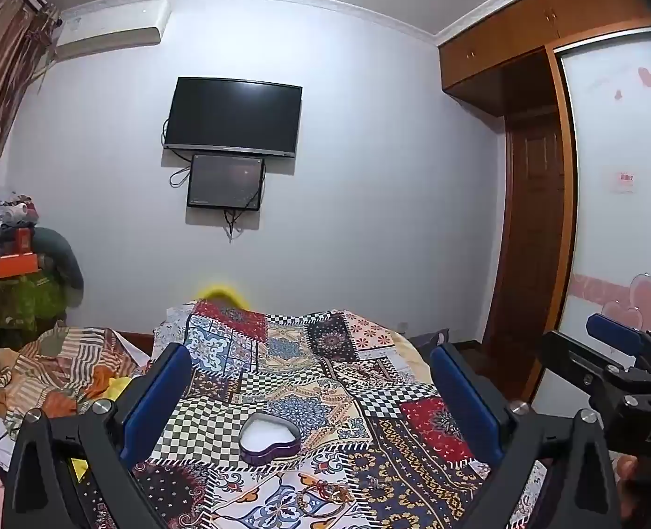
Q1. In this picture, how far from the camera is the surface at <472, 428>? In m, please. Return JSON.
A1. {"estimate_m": 0.08}

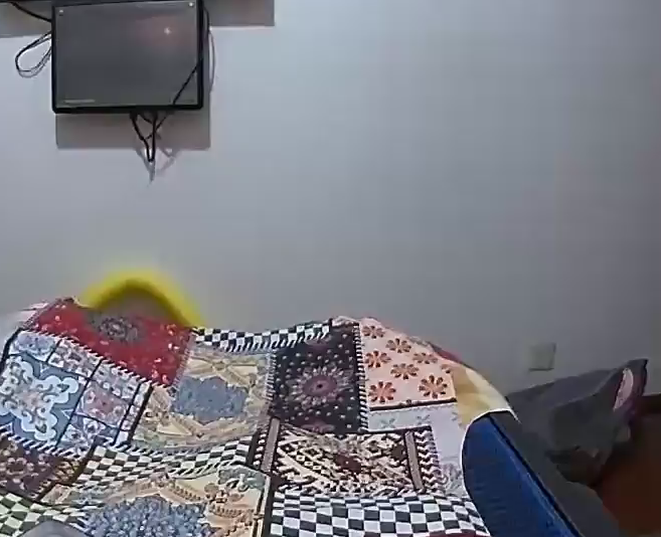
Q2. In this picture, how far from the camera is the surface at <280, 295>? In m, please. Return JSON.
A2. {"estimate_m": 1.69}

